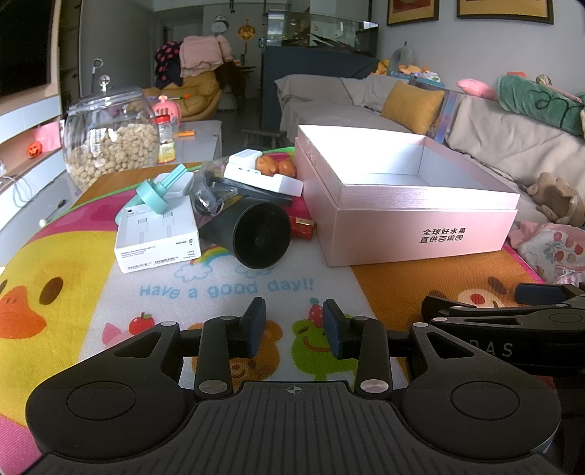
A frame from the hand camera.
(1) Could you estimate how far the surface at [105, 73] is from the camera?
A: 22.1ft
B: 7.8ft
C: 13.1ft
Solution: B: 7.8ft
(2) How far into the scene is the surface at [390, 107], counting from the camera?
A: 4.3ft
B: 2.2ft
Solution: A: 4.3ft
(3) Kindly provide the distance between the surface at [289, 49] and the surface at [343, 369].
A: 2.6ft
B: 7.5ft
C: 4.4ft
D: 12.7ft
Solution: B: 7.5ft
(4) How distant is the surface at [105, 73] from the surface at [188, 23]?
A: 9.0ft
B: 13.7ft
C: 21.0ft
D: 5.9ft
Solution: A: 9.0ft
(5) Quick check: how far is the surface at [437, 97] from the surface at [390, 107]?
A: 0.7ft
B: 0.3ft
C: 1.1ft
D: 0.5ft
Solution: C: 1.1ft
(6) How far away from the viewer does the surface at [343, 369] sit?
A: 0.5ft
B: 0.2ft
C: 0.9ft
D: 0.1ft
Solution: A: 0.5ft
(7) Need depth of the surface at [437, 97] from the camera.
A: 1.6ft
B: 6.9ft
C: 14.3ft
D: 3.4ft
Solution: D: 3.4ft
